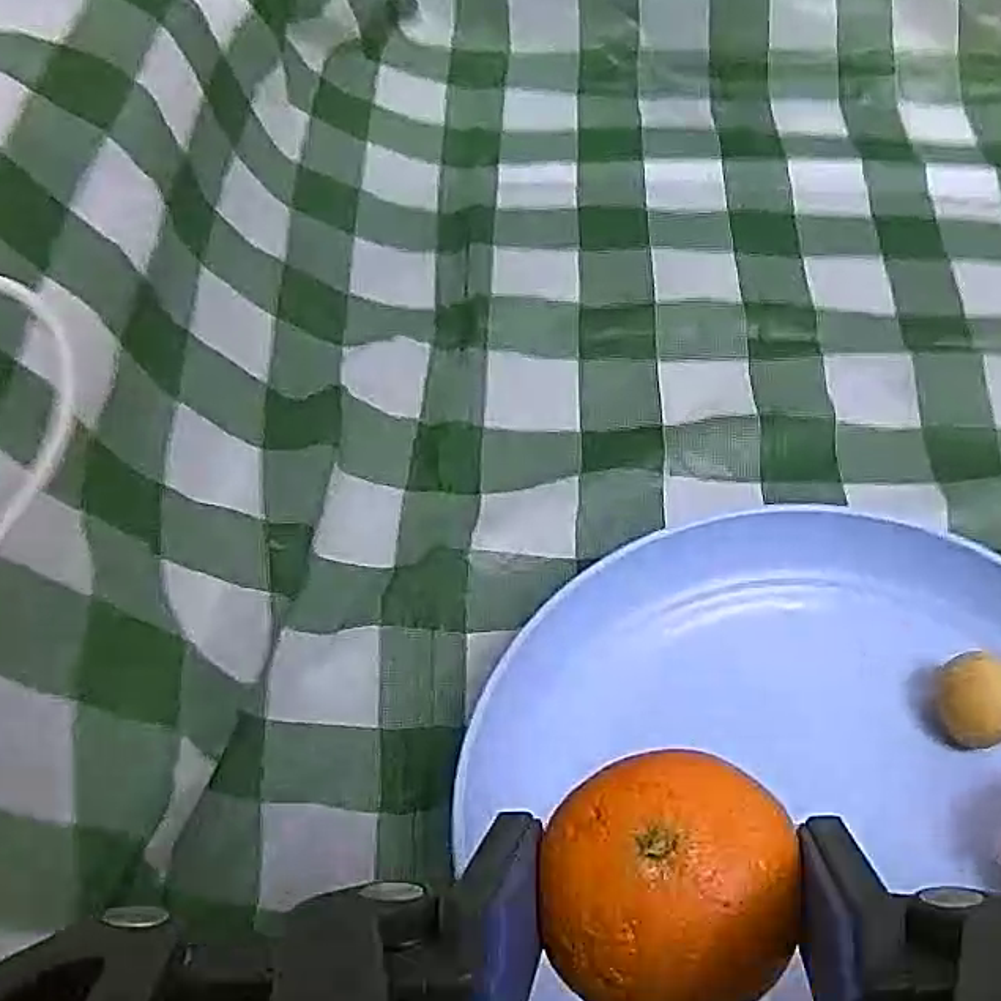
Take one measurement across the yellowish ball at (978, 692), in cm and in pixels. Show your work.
Actual size ≈ 2.8 cm
Edge pixels: (978, 651), (978, 747)
Size in pixels = 747 - 651 = 96 px
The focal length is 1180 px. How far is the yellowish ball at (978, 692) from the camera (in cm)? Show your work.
Distance from the camera = focal length * actual size / size in pixels = 1180 * 2.8 / 96 = 34.4 cm
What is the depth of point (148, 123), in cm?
32.9
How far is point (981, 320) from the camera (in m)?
0.45
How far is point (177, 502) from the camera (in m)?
0.31
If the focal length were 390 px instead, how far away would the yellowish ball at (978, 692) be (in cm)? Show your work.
Distance from the camera = focal length * actual size / size in pixels = 390 * 2.8 / 96 = 11.4 cm
